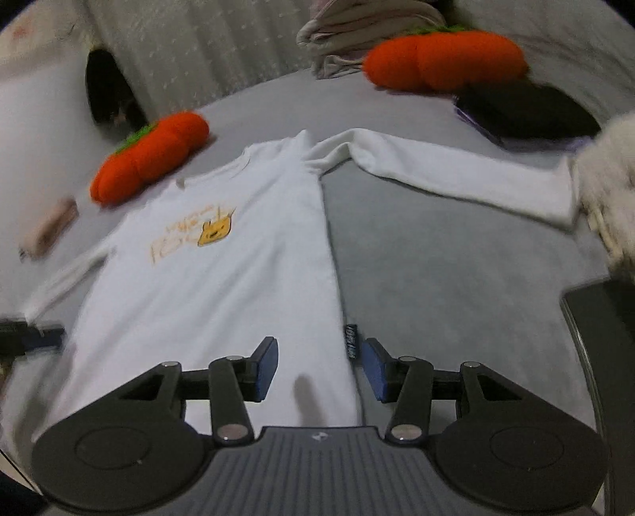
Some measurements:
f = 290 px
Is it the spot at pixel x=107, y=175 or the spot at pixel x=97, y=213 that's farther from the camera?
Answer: the spot at pixel x=97, y=213
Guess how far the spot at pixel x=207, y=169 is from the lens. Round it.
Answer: 53 cm
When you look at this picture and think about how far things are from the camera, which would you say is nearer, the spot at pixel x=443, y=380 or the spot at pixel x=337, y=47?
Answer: the spot at pixel x=443, y=380
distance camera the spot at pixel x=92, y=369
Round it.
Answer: 24 cm
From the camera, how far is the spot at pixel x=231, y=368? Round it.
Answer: 9 cm
